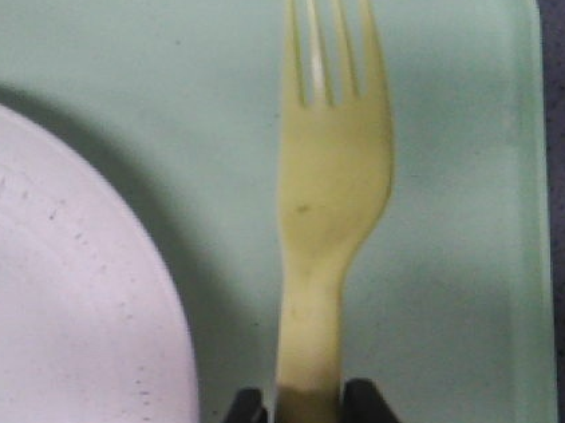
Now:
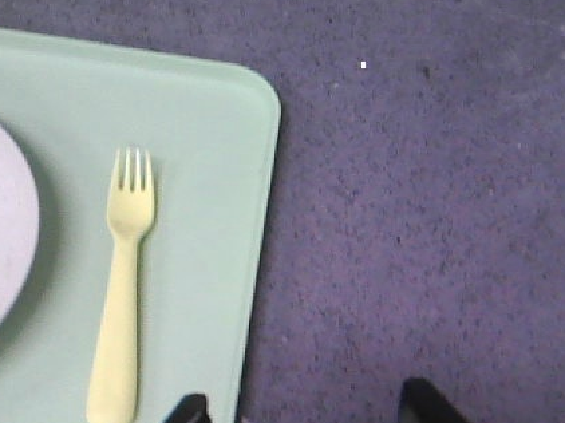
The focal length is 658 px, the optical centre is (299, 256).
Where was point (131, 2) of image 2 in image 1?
out of view
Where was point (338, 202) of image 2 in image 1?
out of view
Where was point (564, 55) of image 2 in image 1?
out of view
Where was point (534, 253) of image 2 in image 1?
out of view
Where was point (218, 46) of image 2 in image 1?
out of view
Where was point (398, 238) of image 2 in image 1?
out of view
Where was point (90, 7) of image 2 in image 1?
out of view
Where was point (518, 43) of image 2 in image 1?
out of view
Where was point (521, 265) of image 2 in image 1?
out of view
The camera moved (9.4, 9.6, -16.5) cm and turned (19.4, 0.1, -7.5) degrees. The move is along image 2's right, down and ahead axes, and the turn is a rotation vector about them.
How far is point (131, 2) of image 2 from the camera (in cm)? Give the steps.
In image 1: out of view, so can't triangulate
Depth ~ 44.0 cm
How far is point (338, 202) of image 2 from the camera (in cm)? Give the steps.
In image 1: out of view, so can't triangulate
Depth ~ 38.8 cm
